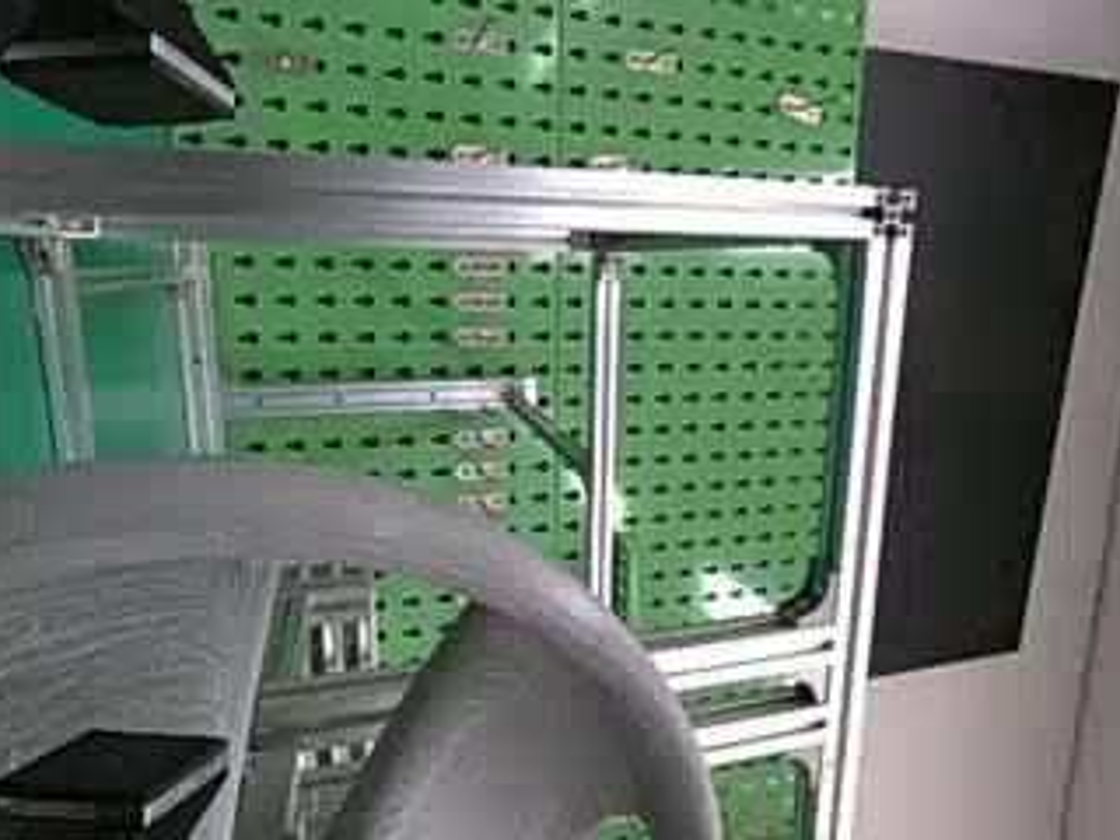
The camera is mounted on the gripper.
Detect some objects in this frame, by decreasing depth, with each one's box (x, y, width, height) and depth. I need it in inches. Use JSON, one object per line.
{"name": "black rectangular panel", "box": [861, 52, 255, 624], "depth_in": 55.5}
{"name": "green pegboard", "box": [556, 248, 280, 386], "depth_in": 48.7}
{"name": "green pegboard", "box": [564, 0, 300, 182], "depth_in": 45.6}
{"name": "aluminum profile frame", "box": [220, 378, 319, 42], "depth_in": 42.5}
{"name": "green pegboard", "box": [175, 0, 385, 164], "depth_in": 40.8}
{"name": "green pegboard", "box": [214, 248, 346, 137], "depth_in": 40.0}
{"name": "aluminum profile frame", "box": [172, 242, 52, 213], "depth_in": 37.4}
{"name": "aluminum profile frame", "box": [18, 238, 76, 224], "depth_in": 21.2}

